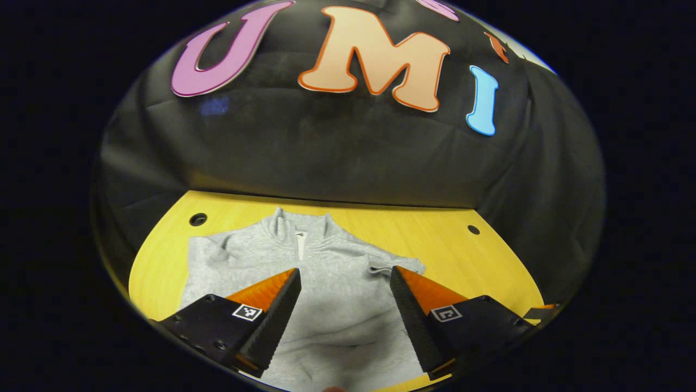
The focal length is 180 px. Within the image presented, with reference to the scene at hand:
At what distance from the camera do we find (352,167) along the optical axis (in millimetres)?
415

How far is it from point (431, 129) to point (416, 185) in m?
0.18

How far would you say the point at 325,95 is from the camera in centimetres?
28.6

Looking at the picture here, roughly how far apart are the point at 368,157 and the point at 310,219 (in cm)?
21.4

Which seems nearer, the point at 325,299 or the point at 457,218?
the point at 325,299

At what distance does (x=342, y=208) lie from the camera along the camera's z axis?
0.47 metres

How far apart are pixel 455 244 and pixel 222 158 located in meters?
0.67

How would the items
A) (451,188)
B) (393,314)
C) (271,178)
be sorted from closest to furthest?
1. (393,314)
2. (271,178)
3. (451,188)

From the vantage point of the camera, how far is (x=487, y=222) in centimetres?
59.4

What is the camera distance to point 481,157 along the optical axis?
0.43 m

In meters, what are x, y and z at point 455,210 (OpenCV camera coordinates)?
(0.414, 0.050, 0.578)

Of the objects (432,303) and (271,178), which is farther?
(271,178)

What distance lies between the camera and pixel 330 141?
1.195 feet

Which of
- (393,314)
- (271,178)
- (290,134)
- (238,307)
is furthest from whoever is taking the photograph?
(271,178)

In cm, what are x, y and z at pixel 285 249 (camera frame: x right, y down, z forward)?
(-11.3, 10.3, 28.9)

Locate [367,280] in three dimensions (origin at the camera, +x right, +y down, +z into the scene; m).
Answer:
(0.032, 0.148, 0.250)

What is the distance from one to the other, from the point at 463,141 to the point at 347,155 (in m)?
0.33

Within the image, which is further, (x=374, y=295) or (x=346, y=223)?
(x=346, y=223)

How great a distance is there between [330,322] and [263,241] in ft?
0.67

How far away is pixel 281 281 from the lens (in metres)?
0.11

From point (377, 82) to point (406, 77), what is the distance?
0.07 metres

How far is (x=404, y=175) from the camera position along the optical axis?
17.21 inches

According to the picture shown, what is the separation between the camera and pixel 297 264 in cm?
25.4
